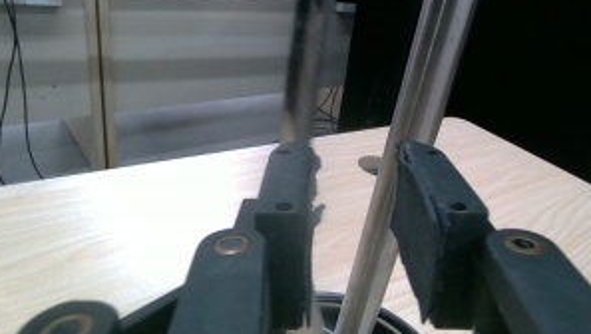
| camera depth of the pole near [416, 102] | 0.152 m. |
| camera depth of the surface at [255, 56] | 1.583 m. |
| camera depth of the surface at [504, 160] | 0.557 m. |
